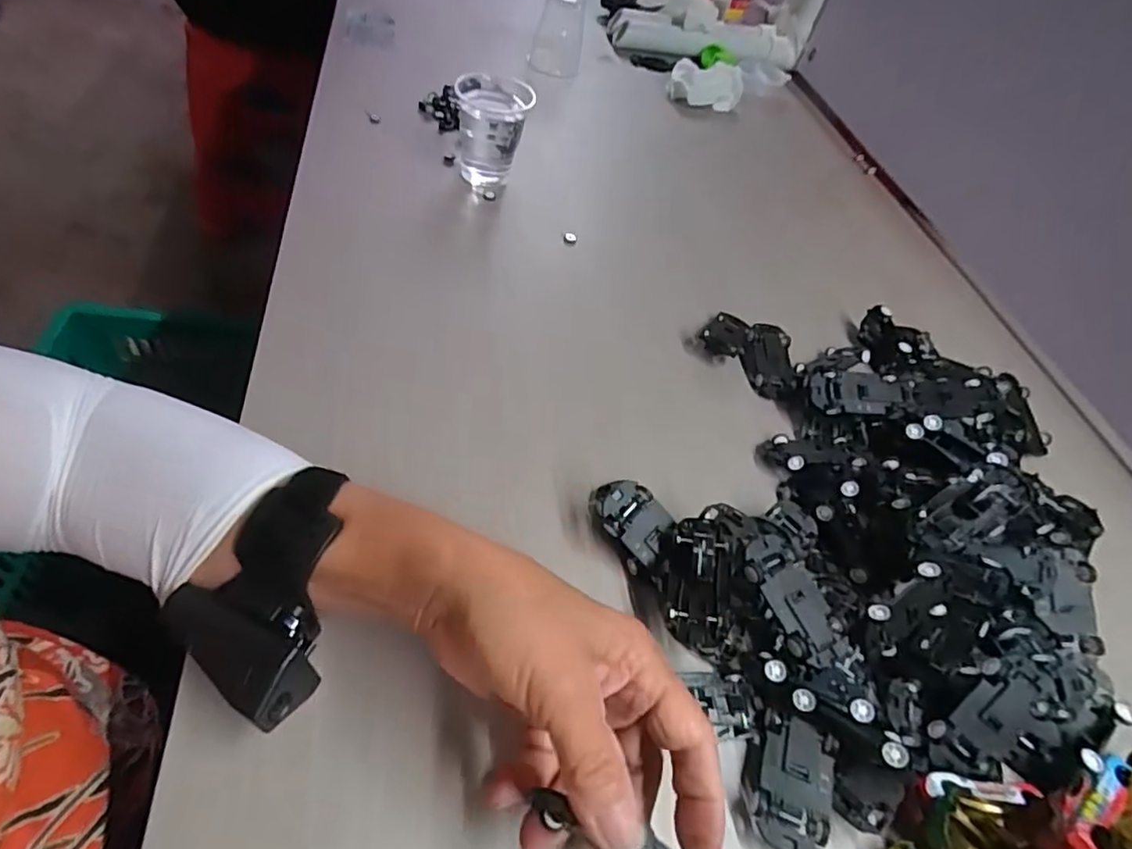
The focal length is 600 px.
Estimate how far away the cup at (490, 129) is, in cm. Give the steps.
Endpoints: (494, 77), (494, 199)
Physical size ≈ 10.9 cm
Apparent size = 199 - 77 = 122 px
Depth = focal length * physical size / apparent size = 600 * 10.9 / 122 = 53.6 cm
